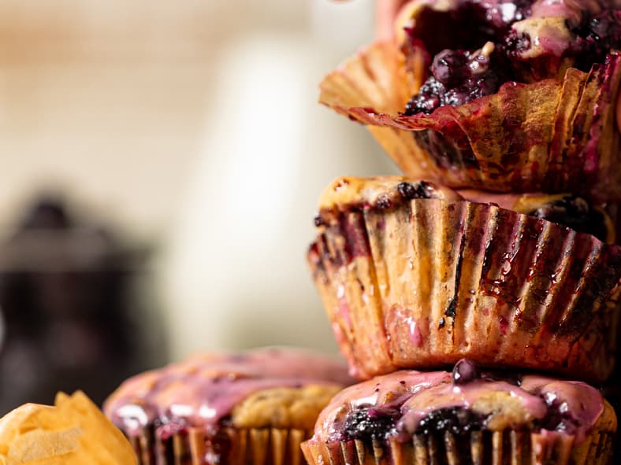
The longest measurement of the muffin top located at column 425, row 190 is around 0.06 m.
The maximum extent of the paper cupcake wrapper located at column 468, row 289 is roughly 0.07 m.
